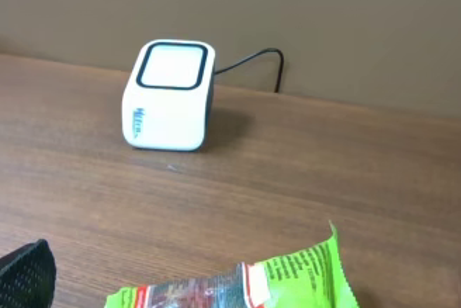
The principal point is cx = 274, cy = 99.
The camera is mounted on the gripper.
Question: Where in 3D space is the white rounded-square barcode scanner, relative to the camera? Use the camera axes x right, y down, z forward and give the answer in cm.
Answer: (-11.2, -0.4, 48.2)

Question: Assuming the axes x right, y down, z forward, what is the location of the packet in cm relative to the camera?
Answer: (0.1, 12.1, 26.4)

